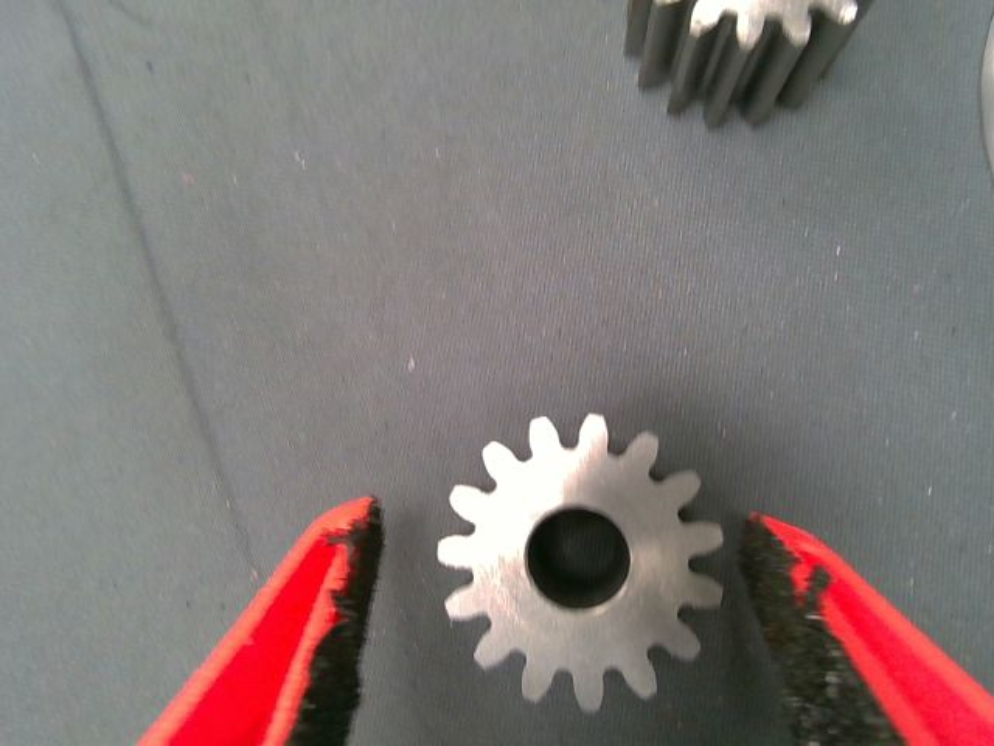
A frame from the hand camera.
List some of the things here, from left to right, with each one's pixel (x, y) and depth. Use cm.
1. silver metal gear: [618, 633]; 9.3 cm
2. silver metal gear: [754, 56]; 10.0 cm

